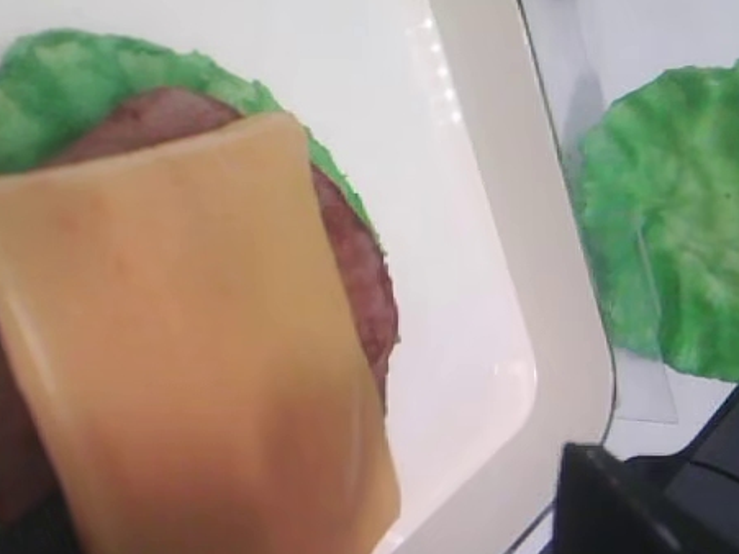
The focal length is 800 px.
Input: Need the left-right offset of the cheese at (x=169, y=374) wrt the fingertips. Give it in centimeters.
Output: left 2.6
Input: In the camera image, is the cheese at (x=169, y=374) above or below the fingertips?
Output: above
